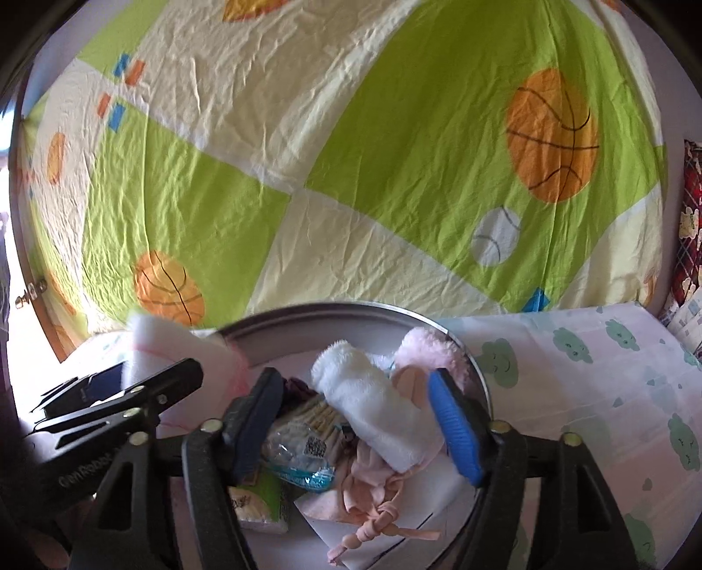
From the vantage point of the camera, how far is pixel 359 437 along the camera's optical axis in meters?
0.14

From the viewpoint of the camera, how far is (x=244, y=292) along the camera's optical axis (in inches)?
13.74

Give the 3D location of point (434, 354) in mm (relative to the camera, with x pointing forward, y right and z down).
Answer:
(159, 49, 33)

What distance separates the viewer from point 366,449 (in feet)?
0.42

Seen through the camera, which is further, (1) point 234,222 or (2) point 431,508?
(1) point 234,222

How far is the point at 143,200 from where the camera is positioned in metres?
0.26

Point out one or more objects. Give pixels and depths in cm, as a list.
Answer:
- basin (334,316): 26.6 cm
- rolled white fleece towel (373,412): 12.4 cm
- knotted pink garment (373,491): 10.5 cm

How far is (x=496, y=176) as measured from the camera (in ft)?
0.77

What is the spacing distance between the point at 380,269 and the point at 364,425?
217 millimetres

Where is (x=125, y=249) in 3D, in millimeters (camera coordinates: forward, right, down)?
(301, -356, -82)

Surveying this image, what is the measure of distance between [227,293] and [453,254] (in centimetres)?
29.8

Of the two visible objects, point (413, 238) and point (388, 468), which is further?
point (413, 238)

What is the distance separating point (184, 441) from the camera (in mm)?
61

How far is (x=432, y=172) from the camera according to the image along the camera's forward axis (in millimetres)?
250

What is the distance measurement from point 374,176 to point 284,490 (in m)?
0.28

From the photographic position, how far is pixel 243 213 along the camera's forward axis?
0.28m

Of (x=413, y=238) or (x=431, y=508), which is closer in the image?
(x=431, y=508)

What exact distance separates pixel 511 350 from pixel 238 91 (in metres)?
0.40
